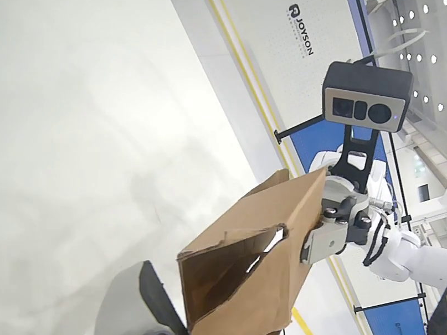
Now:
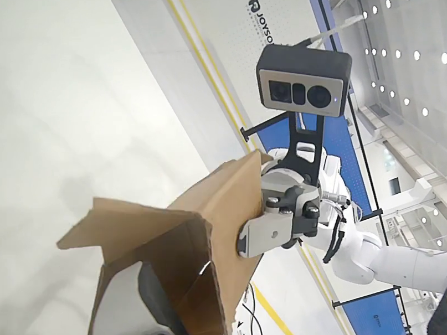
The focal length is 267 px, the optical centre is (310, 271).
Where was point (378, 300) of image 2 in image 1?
[401, 308]
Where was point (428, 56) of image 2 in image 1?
out of view
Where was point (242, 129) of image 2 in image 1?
[276, 132]
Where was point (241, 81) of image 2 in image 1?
[278, 85]
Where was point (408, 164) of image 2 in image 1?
[439, 171]
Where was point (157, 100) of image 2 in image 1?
[210, 102]
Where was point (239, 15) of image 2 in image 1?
[279, 20]
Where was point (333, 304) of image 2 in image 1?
[355, 309]
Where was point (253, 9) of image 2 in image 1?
[293, 14]
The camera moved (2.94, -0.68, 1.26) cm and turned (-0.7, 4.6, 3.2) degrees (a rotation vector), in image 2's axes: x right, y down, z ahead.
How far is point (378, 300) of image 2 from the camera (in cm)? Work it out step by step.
Same point in image 1: (401, 308)
Lens distortion: small
Corrected for the turn = (401, 308) rotated by (0.7, -4.6, -3.2) degrees = (379, 299)
Disparity in x = 379 - 378 = 1 px, too small to triangulate
Estimated depth: about 431.9 cm
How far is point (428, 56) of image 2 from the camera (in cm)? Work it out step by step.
Same point in image 1: out of view, so can't triangulate
Estimated depth: about 446.8 cm
